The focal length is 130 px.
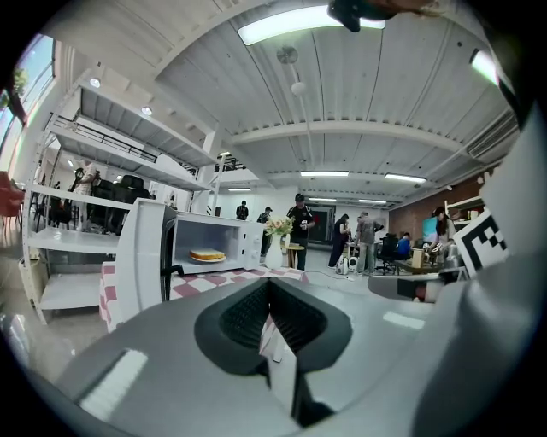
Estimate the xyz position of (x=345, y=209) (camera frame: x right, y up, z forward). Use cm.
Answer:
(277.7, 19.1, 446.4)

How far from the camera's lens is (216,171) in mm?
4984

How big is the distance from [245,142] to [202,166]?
109.4 centimetres

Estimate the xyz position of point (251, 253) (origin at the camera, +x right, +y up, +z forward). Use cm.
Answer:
(-9.9, -19.4, 61.5)

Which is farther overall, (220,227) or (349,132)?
(349,132)

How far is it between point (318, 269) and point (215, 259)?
3.190 m

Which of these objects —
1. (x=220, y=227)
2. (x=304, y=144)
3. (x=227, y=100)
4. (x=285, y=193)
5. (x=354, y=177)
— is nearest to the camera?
(x=220, y=227)

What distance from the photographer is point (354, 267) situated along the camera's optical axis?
2.959 m

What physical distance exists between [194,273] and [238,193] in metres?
4.620

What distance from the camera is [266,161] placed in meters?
3.526

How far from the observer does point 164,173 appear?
3.622ft

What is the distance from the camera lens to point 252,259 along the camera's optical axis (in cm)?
61.7

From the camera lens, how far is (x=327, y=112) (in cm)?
165.5

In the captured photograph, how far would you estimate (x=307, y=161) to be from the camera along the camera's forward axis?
10.701ft

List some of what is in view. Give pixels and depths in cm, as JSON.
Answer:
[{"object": "food", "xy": [208, 255], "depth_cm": 50.2}]

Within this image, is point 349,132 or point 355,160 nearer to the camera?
point 349,132

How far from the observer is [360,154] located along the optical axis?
2481 millimetres

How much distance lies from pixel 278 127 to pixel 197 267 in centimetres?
251.5
